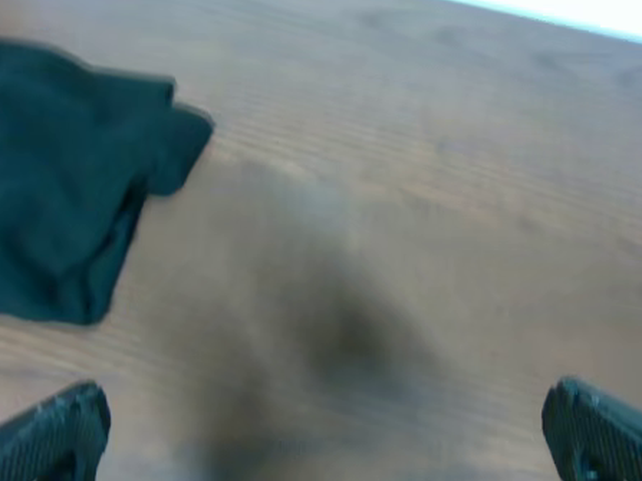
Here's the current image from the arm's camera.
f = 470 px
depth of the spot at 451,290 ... 32.1 centimetres
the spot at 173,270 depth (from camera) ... 30.6 centimetres
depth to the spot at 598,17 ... 54.5 centimetres
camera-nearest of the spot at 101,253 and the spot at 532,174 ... The spot at 101,253
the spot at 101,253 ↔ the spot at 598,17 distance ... 59.8 centimetres
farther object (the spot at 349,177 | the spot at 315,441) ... The spot at 349,177
